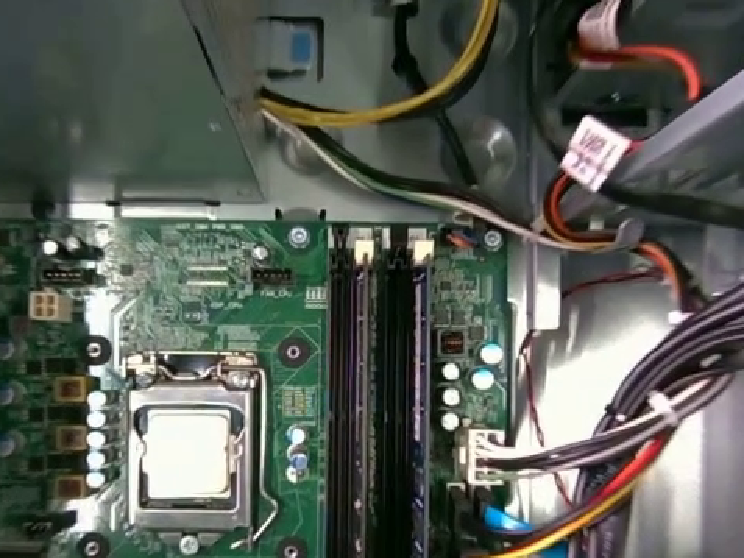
Please, the length of the CPU socket at (195,402)?
Options: 10.9 centimeters | 6.6 centimeters
-> 6.6 centimeters
I'd like to know the width of the CPU socket at (195,402).
Options: 6.8 centimeters | 9.9 centimeters | 4.7 centimeters | 3.2 centimeters
-> 4.7 centimeters
distance from camera to the CPU socket at (195,402)?
Options: 11.5 centimeters | 22.8 centimeters
-> 22.8 centimeters
